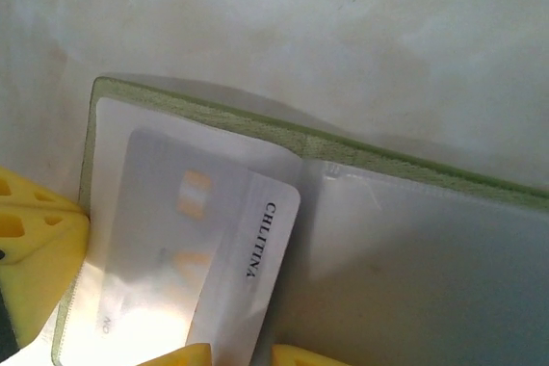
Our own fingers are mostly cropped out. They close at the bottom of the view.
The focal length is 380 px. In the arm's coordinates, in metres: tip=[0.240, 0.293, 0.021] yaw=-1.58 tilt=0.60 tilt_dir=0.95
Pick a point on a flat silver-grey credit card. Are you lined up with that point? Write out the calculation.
Flat silver-grey credit card: pixel (207, 254)
Going straight down, the gripper lands at: (245, 360)
Gap right in the picture ≈ -0.012 m
Gap up in the picture ≈ 0.026 m
Picture right, in the arm's axes = (cos(yaw), sin(yaw)) = (cos(-1.58), sin(-1.58)) = (-0.009, -1.000)
Picture up, in the arm's axes = (-sin(yaw), cos(yaw)) = (1.000, -0.009)
Move = gap right · picture right + gap up · picture up = -0.012 · (-0.009, -1.000) + 0.026 · (1.000, -0.009) = (0.026, 0.012) m
Goal = tip + move = (0.240, 0.293) + (0.026, 0.012) = (0.266, 0.305) m
Length of the move = √(0.026² + 0.012²) = 0.029 m
Lined up (within 0.02 m)? 0.029 ≥ 0.02, so no
